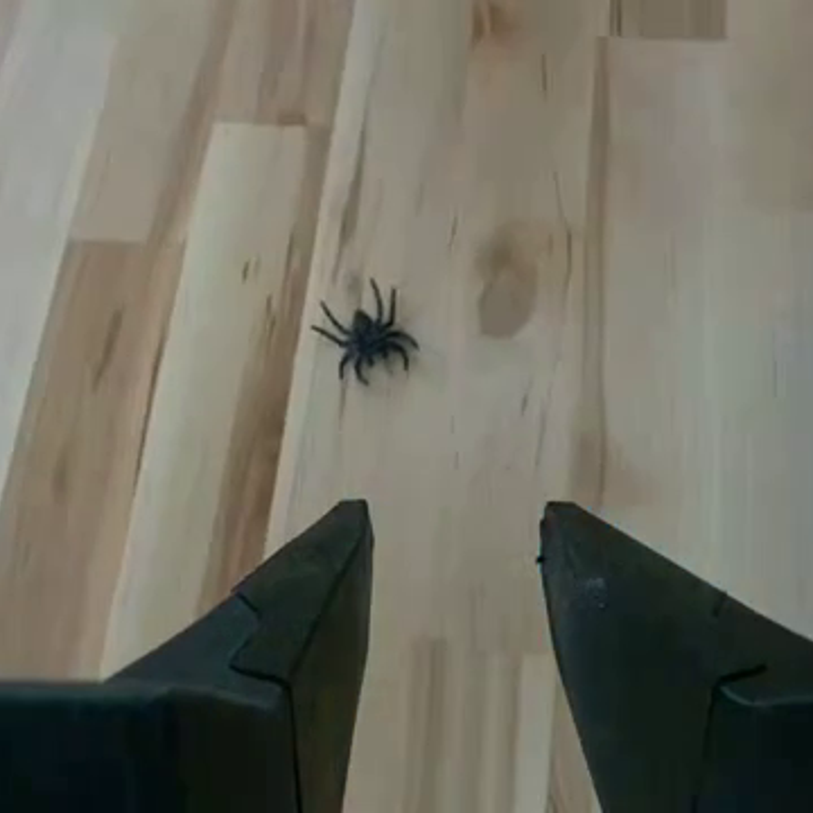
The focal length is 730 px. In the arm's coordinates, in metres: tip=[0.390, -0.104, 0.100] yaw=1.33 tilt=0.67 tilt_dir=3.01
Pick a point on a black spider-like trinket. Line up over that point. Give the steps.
Black spider-like trinket: at (371, 339)
Spot straight below the gripper: (468, 592)
Error right in the image: about -0.027 m
Error up in the image: about 0.078 m
Image right, in the arm's axes = (cos(yaw), sin(yaw)) = (cos(1.33), sin(1.33)) = (0.238, 0.971)
Image up, in the arm's axes = (-sin(yaw), cos(yaw)) = (-0.971, 0.238)
Move = error right * image right + error up * image up = -0.027 * (0.238, 0.971) + 0.078 * (-0.971, 0.238) = (-0.082, -0.008) m
Target = tip + move = (0.390, -0.104) + (-0.082, -0.008) = (0.308, -0.112) m
Length of the move = sqrt((-0.082)^2 + (-0.008)^2) = 0.082 m
Already lined up (within 0.02 m)? 0.082 >= 0.02, so no
